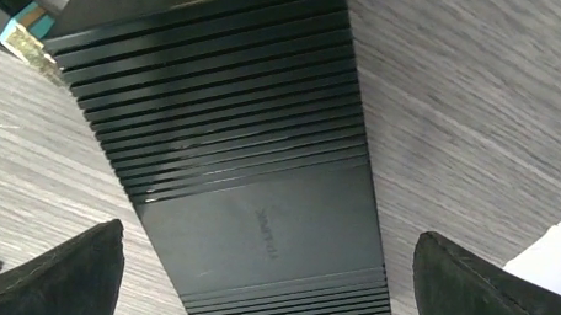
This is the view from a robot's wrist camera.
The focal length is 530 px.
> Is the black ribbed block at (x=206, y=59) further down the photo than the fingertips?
no
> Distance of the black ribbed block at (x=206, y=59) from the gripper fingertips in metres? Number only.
0.053
